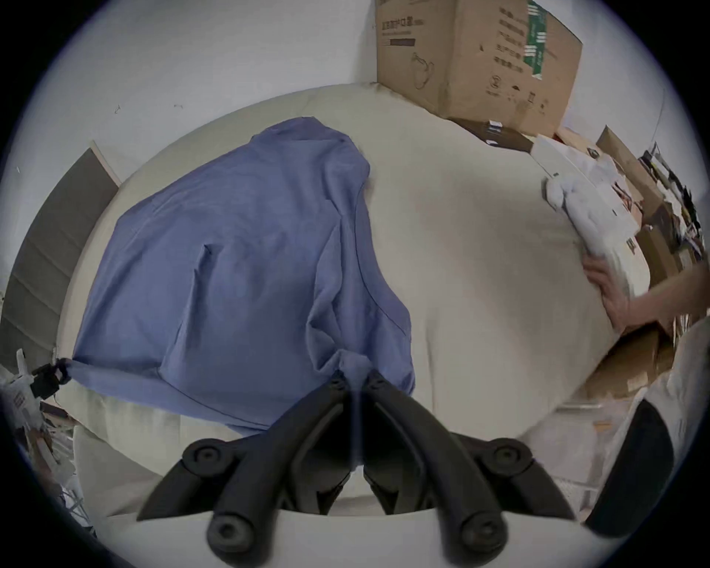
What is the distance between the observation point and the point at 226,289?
0.174 metres

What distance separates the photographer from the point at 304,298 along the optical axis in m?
0.170

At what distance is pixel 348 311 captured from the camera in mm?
159

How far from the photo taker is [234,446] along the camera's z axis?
1.82 inches

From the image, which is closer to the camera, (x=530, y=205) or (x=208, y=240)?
(x=208, y=240)

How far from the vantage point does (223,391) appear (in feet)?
0.437

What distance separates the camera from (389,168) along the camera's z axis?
0.900ft

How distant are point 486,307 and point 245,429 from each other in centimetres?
23.1

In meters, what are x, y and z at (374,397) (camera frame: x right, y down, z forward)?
(0.008, 0.045, 0.076)

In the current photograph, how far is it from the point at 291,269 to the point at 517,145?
60.4cm

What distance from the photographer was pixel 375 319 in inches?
6.25

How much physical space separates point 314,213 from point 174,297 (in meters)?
0.183

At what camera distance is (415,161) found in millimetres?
285

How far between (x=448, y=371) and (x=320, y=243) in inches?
6.20

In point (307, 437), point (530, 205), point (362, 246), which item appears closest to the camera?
point (307, 437)

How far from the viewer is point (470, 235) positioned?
0.212 meters

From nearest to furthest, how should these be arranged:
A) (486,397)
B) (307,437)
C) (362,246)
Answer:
(307,437) → (486,397) → (362,246)

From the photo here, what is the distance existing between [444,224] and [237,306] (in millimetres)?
230

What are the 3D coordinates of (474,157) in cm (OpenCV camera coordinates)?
(22.2, -23.5, 30.1)

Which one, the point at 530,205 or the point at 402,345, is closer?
the point at 402,345

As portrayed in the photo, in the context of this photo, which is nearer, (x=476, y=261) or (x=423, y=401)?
(x=423, y=401)

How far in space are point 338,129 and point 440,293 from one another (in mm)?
384

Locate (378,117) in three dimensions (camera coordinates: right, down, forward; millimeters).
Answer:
(56, -390, 390)
